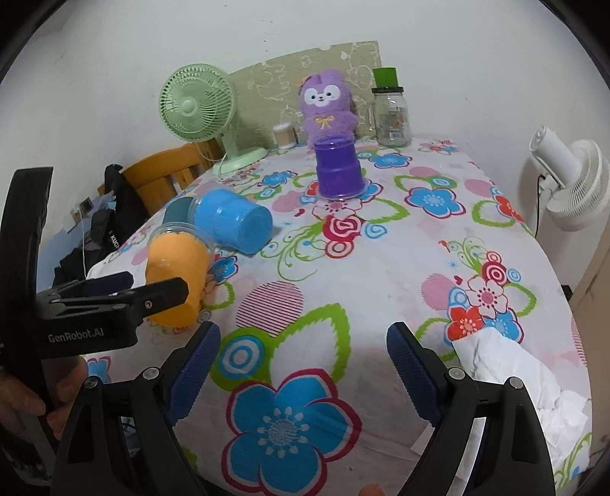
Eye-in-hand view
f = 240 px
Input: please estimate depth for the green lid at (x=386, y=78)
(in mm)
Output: 355 mm
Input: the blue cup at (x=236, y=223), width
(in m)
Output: 0.058 m
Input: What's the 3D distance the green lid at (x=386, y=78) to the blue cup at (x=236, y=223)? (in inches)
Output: 17.2 in
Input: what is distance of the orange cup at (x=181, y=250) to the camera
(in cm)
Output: 19.2 cm
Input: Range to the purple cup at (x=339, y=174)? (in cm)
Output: 28.1 cm
